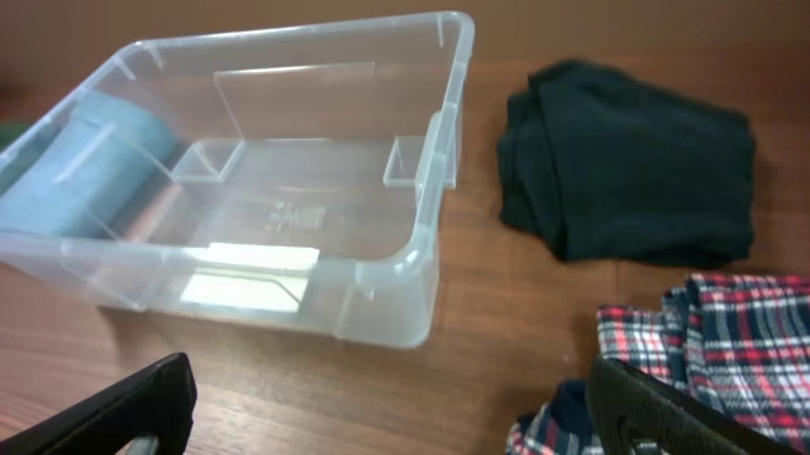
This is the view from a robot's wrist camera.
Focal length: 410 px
<question>The gripper needs to line up with the plaid at pixel (722, 346); what side-to-side move does that take?</question>
<answer>Right by 19.1 centimetres.</answer>
<question>My fingers vs the dark garment at pixel (625, 158): how far apart, left to right?</question>
<answer>Right by 18.2 centimetres.</answer>
<question>Sideways, where's the container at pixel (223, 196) compared to the fingertips?</question>
<answer>Left by 20.4 centimetres.</answer>
<question>How far does the TCP still need to travel forward to reach the level of the dark garment at pixel (625, 158)?</question>
<answer>25.6 centimetres.</answer>
